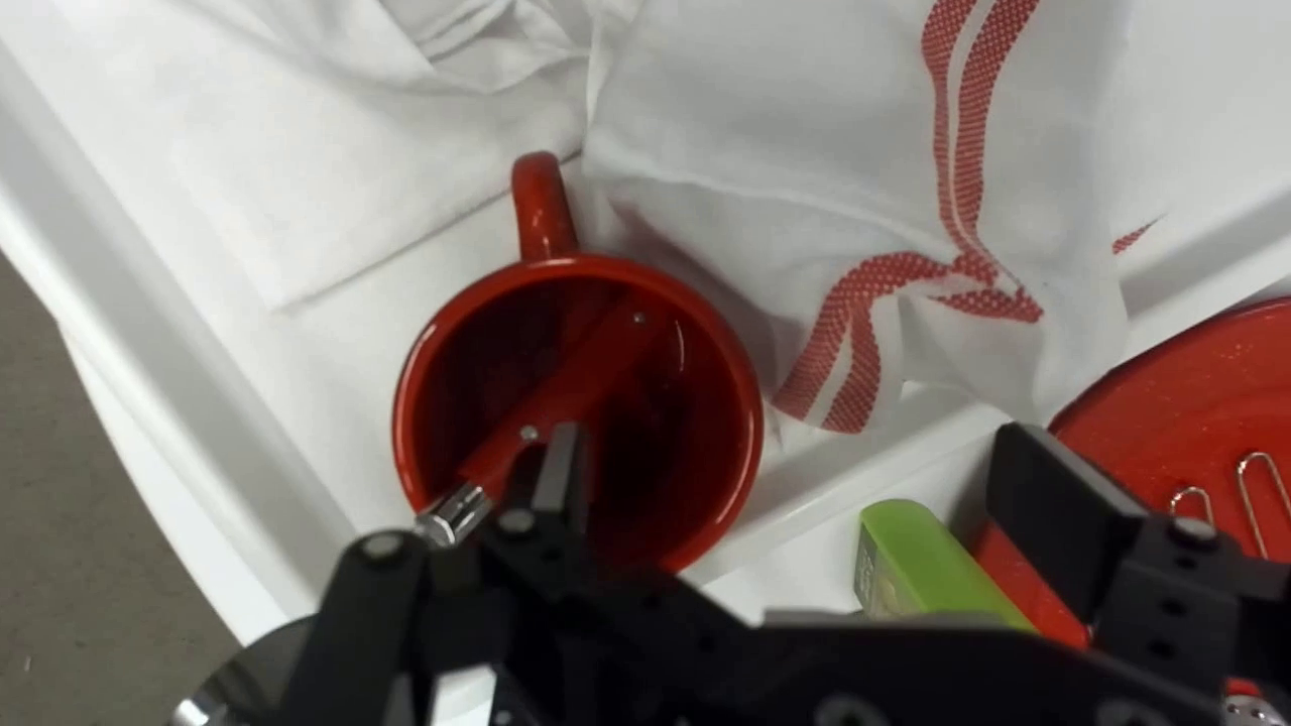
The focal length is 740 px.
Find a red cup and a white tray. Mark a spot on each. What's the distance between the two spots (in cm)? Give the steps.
Red cup: at (677, 434), depth ≈ 24.1 cm
White tray: at (132, 252), depth ≈ 24.4 cm
Difference in the image plane ≈ 18.9 cm
Depth difference = 24.4 - 24.1 = 0.3 cm
Straight-line distance = sqrt(difference in the image plane^2 + depth difference^2) = sqrt(18.9^2 + 0.3^2) = 18.9 cm
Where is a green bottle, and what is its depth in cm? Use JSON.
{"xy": [937, 565], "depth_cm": 23.7}
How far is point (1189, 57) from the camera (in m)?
0.245
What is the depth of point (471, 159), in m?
0.231
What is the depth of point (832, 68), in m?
0.163
